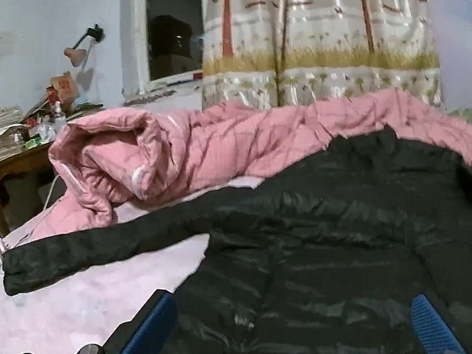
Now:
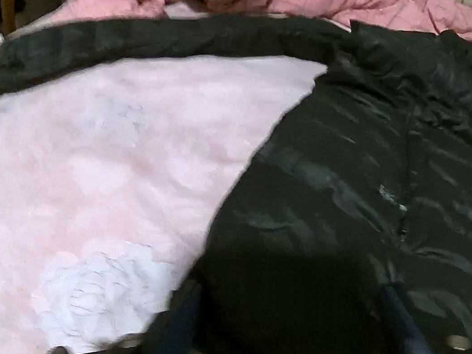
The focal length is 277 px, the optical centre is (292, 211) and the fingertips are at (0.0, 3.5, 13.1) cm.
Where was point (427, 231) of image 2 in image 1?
[261, 335]
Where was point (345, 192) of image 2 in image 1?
[201, 327]
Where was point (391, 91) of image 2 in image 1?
[257, 238]
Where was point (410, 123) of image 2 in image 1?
[277, 255]
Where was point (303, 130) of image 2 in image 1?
[183, 295]
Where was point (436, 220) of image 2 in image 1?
[274, 325]
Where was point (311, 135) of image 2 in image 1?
[186, 297]
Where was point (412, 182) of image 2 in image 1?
[264, 304]
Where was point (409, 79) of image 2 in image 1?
[266, 224]
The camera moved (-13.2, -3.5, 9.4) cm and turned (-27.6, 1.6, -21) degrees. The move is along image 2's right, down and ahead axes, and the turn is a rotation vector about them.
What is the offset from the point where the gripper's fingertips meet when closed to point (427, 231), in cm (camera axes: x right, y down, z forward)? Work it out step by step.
Match in image 1: (261, 335)
Lens distortion: too large to triangulate
Depth ≈ 15.4 cm
Right of the camera ≈ 8.3 cm
Down from the camera ≈ 1.2 cm
From the fingertips = (right, down, depth) - fingertips = (8.3, 1.2, 15.4) - (0.0, 3.5, 13.1) = (8.3, -2.3, 2.3) cm
Would the fingertips close on that exact spot? no
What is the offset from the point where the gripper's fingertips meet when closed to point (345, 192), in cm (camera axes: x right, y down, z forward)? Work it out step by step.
Match in image 1: (201, 327)
Lens distortion: too large to triangulate
Depth ≈ 15.1 cm
Right of the camera = (x - centre x) * depth / focal length = (345 - 292) * 15.1 / 277 = 2.9 cm
Down from the camera = (y - centre y) * depth / focal length = (192 - 211) * 15.1 / 277 = -1.0 cm
From the fingertips = (right, down, depth) - fingertips = (2.9, -1.0, 15.1) - (0.0, 3.5, 13.1) = (2.9, -4.5, 2.0) cm
Would the fingertips close on that exact spot? no
